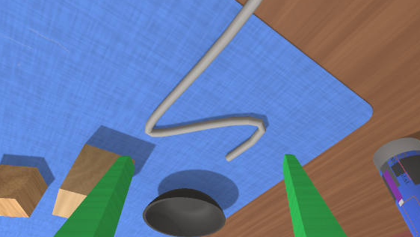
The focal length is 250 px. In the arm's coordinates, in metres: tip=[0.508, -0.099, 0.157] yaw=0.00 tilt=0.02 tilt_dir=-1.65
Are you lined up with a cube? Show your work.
Cube: pixel (12, 191)
Spot straight below the gripper: (215, 62)
Gap right in the picture ≈ -0.190 m
Gap up in the picture ≈ -0.114 m
Picture right, in the arm's axes = (cos(yaw), sin(yaw)) = (cos(0.00), sin(0.00)) = (1.000, 0.000)
Picture up, in the arm's axes = (-sin(yaw), cos(yaw)) = (0.000, 1.000)
Move = gap right × picture right + gap up × picture up = -0.190 × (1.000, 0.000) + (-0.114) × (0.000, 1.000) = (-0.190, -0.114) m
New position = tip + move = (0.508, -0.099) + (-0.190, -0.114) = (0.318, -0.213) m
Length of the move = √((-0.190)² + (-0.114)²) = 0.222 m
Lined up (within 0.02 m)? 0.222 ≥ 0.02, so no
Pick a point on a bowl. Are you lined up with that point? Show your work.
Bowl: pixel (184, 213)
Spot straight below the gripper: (215, 62)
Gap right in the picture ≈ -0.046 m
Gap up in the picture ≈ -0.202 m
Picture right, in the arm's axes = (cos(yaw), sin(yaw)) = (cos(0.00), sin(0.00)) = (1.000, 0.000)
Picture up, in the arm's axes = (-sin(yaw), cos(yaw)) = (0.000, 1.000)
Move = gap right × picture right + gap up × picture up = -0.046 × (1.000, 0.000) + (-0.202) × (0.000, 1.000) = (-0.046, -0.202) m
New position = tip + move = (0.508, -0.099) + (-0.046, -0.202) = (0.462, -0.301) m
Length of the move = √((-0.046)² + (-0.202)²) = 0.207 m
Lined up (within 0.02 m)? 0.207 ≥ 0.02, so no
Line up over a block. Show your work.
Block: pixel (83, 179)
Spot straight below the gripper: (215, 62)
Gap right in the picture ≈ -0.112 m
Gap up in the picture ≈ -0.088 m
Picture right, in the arm's axes = (cos(yaw), sin(yaw)) = (cos(0.00), sin(0.00)) = (1.000, 0.000)
Picture up, in the arm's axes = (-sin(yaw), cos(yaw)) = (0.000, 1.000)
Move = gap right × picture right + gap up × picture up = -0.112 × (1.000, 0.000) + (-0.088) × (0.000, 1.000) = (-0.112, -0.088) m
New position = tip + move = (0.508, -0.099) + (-0.112, -0.088) = (0.396, -0.187) m
Length of the move = √((-0.112)² + (-0.088)²) = 0.142 m
Lined up already (within 0.02 m)? 0.142 ≥ 0.02, so no
